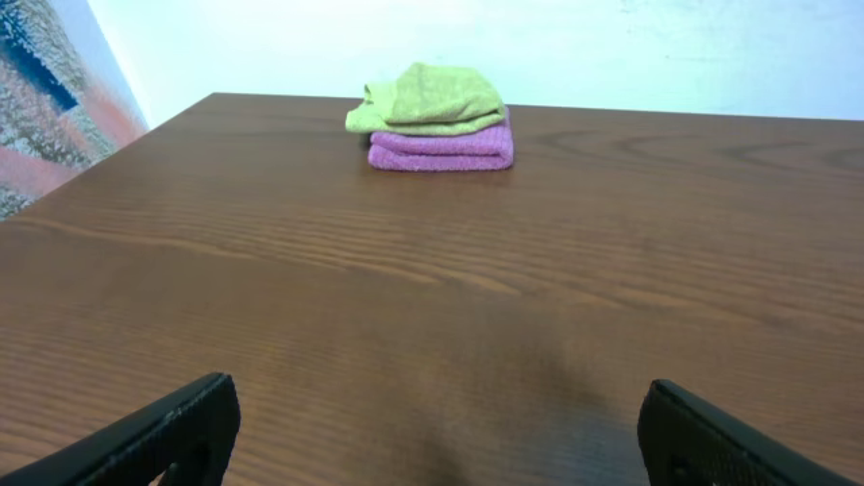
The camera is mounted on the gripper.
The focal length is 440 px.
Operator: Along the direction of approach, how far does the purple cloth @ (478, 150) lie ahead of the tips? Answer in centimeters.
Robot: Approx. 38.4 centimeters
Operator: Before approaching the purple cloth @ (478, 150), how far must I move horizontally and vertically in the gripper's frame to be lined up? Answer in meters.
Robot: Right 0.045 meters, down 0.042 meters
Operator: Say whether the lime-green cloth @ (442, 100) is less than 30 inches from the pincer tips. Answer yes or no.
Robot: Yes
